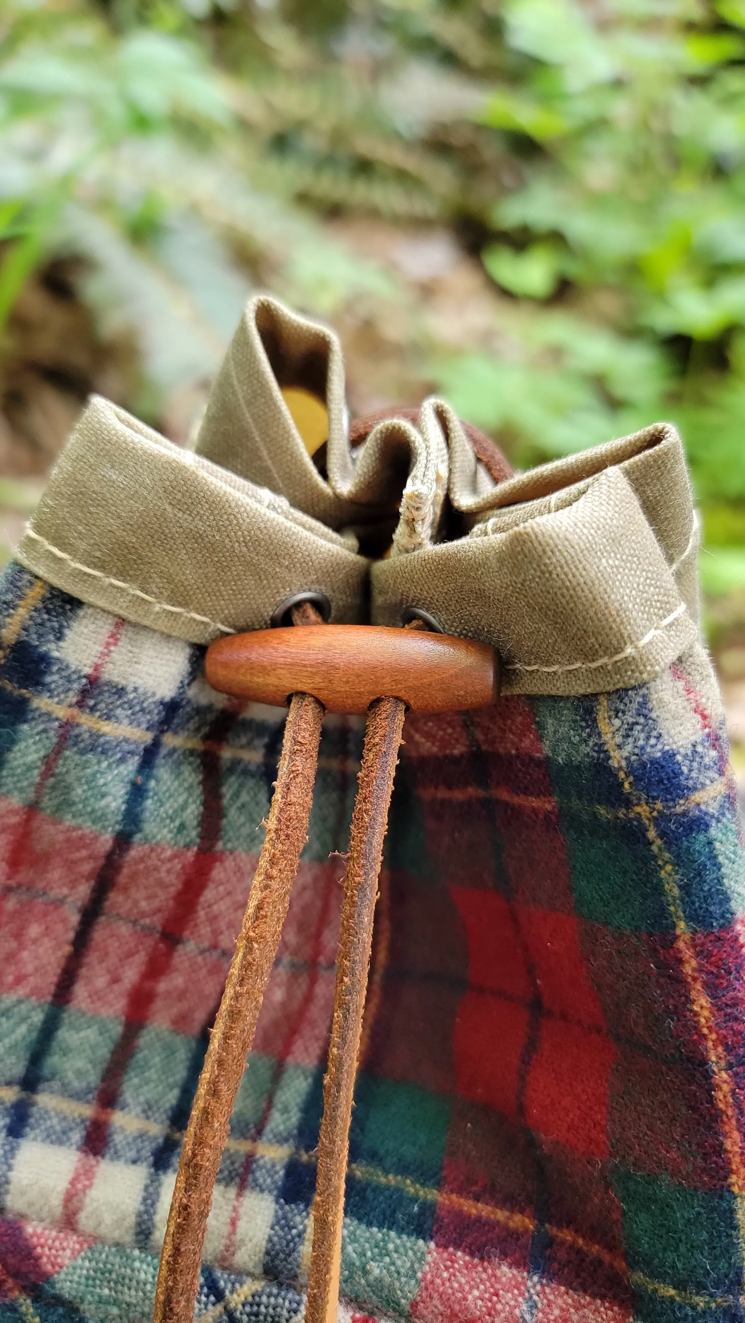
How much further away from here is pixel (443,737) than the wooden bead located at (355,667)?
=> 2.1 centimeters.
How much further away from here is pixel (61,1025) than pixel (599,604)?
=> 3.0 centimeters.
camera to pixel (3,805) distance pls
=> 14.2 centimeters.
